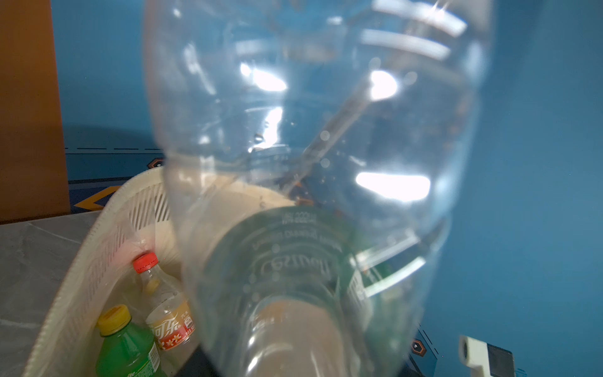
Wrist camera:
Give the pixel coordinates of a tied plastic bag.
I can't spot any tied plastic bag.
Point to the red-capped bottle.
163,294
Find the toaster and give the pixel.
I can't spot any toaster.
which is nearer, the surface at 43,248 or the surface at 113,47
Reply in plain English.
I'd say the surface at 113,47.
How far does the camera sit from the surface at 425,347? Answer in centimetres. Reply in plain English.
Somewhere near 57.5 cm.
